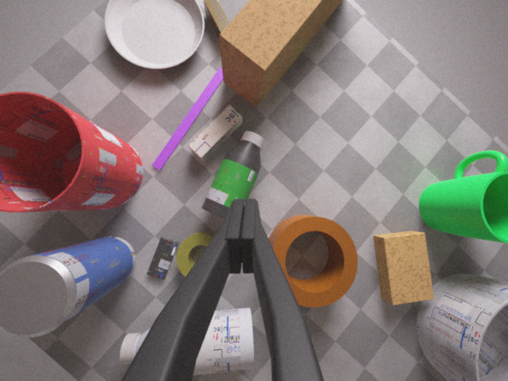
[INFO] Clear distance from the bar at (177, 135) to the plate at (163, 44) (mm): 38
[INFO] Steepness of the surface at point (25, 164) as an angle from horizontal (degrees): 90
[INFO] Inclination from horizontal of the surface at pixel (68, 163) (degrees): 0
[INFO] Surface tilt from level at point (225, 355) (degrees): 0
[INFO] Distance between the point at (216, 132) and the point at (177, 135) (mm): 61
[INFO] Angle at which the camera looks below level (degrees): 84
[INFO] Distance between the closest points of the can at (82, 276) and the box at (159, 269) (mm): 18
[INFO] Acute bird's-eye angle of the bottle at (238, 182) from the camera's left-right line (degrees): 66
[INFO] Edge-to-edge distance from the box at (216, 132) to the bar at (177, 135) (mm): 20
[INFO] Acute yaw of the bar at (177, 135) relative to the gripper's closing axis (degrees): 57
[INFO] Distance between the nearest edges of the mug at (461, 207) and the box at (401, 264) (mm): 23
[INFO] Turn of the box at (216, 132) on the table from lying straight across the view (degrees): 47
